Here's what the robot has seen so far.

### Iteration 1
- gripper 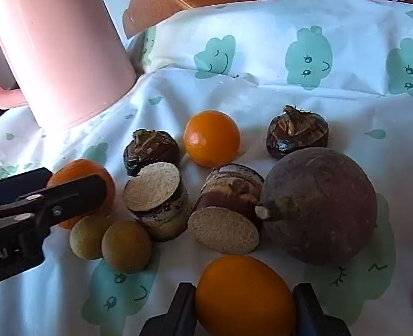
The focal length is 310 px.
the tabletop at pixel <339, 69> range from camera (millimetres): 238
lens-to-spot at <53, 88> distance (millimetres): 304
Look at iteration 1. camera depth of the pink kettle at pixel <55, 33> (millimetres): 273

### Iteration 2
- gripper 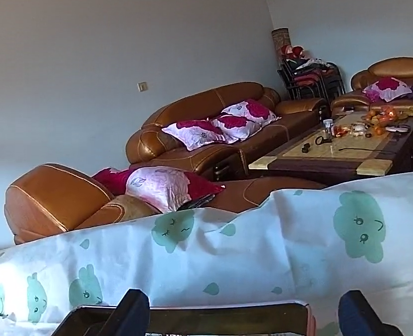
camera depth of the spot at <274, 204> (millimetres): 270
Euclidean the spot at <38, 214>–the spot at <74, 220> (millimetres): 229
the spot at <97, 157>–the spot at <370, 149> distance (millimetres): 2132

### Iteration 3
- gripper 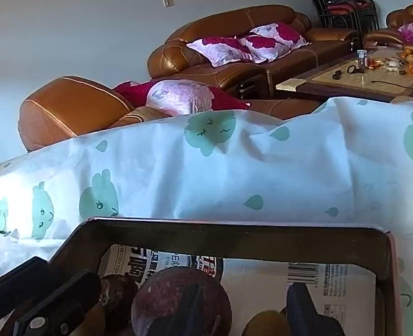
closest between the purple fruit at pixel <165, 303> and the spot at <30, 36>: purple fruit at pixel <165, 303>
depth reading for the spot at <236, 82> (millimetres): 2013
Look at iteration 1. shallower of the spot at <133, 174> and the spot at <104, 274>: spot at <104, 274>
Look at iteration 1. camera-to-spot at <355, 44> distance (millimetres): 227
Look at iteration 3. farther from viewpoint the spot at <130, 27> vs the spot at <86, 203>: spot at <130, 27>
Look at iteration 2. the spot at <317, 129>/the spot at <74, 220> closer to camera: spot at <74, 220>
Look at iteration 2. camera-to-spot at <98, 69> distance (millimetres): 2574
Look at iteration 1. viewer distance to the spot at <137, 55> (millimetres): 388
